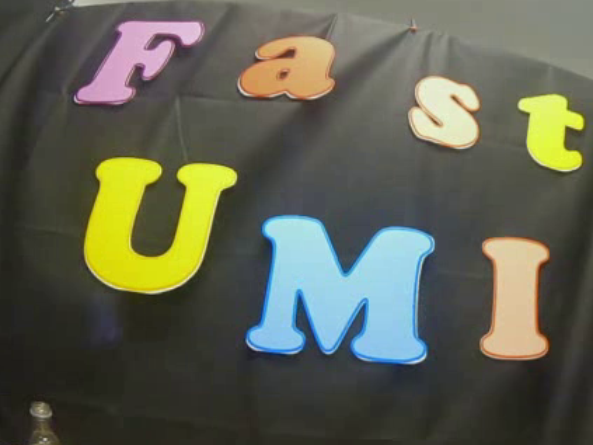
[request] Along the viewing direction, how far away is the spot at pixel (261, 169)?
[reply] About 0.989 m.
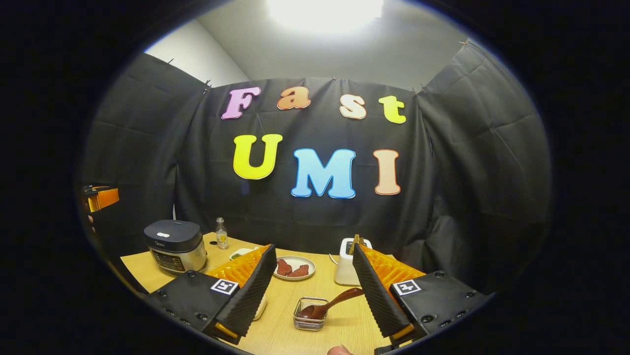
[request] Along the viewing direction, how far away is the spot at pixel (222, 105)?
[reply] About 0.912 m.
